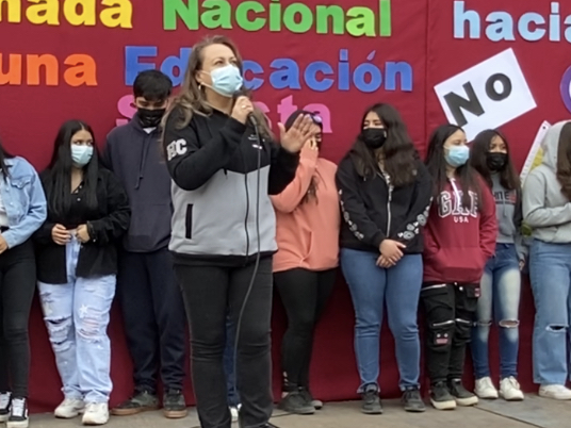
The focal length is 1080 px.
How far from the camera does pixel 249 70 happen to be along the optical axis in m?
6.39

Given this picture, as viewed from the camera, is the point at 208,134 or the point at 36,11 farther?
the point at 36,11

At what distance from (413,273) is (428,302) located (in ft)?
0.83

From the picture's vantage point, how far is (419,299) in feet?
20.8

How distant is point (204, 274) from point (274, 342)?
2025mm

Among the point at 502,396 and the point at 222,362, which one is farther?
the point at 502,396

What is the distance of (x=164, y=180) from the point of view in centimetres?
588

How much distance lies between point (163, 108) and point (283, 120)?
2.99ft

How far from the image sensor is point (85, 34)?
6.07m

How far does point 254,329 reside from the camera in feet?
15.0

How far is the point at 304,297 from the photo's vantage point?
5.95 m

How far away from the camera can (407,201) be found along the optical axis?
20.1ft

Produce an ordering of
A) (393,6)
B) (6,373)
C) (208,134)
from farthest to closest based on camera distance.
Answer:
(393,6), (6,373), (208,134)

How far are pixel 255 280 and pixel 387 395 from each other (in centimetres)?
233

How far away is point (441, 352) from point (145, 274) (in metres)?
1.76

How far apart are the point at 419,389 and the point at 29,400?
7.24 feet

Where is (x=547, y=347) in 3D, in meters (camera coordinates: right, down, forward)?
(1.56, 0.80, 6.73)

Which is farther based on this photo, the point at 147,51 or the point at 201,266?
the point at 147,51

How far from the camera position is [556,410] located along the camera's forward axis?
6229 mm

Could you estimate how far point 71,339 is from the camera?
5.84 metres

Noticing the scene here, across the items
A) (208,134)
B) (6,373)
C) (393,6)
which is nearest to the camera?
(208,134)

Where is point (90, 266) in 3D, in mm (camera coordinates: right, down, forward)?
(-1051, 284, 5739)

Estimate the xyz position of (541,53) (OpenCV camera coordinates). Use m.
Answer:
(1.63, -1.03, 7.06)
